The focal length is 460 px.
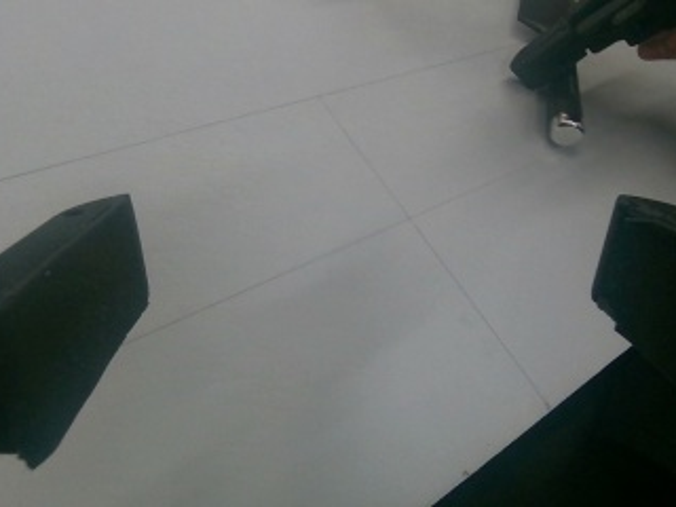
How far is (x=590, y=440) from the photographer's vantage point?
19.1cm

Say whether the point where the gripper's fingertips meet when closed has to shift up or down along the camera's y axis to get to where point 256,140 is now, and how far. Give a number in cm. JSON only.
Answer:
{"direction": "up", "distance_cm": 5.4}

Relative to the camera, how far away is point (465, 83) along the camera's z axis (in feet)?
0.983

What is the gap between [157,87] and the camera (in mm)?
242

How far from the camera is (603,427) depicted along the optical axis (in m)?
0.195

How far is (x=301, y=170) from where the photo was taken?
235mm

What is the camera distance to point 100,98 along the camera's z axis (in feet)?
0.758

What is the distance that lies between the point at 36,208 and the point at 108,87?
79 mm

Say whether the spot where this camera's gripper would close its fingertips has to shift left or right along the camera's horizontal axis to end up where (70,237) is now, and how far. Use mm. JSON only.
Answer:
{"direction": "left", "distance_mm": 45}

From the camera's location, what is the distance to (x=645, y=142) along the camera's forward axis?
0.308 m

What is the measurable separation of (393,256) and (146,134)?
13.5 centimetres

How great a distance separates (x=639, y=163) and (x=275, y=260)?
249mm

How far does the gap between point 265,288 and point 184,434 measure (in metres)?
0.065

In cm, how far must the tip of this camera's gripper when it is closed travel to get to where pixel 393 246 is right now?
11.7

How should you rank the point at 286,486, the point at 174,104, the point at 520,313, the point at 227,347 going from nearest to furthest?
the point at 286,486 < the point at 227,347 < the point at 520,313 < the point at 174,104

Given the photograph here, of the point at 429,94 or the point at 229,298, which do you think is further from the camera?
the point at 429,94

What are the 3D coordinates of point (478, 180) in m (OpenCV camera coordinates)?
(0.079, -0.041, 0.257)

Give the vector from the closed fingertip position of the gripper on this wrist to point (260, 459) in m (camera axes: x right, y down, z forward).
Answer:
(-0.033, 0.078, 0.056)

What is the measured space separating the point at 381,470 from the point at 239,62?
8.91 inches

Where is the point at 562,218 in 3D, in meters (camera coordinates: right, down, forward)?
(0.126, -0.020, 0.256)

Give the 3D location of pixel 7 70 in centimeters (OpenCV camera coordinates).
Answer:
(-16.5, -9.1, 22.7)

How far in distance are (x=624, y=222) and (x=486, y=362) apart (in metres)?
0.132

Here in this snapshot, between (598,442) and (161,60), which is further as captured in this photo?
(161,60)

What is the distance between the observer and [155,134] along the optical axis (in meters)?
0.227

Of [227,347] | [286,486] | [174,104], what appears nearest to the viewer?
[286,486]

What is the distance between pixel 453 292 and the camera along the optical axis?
0.216m
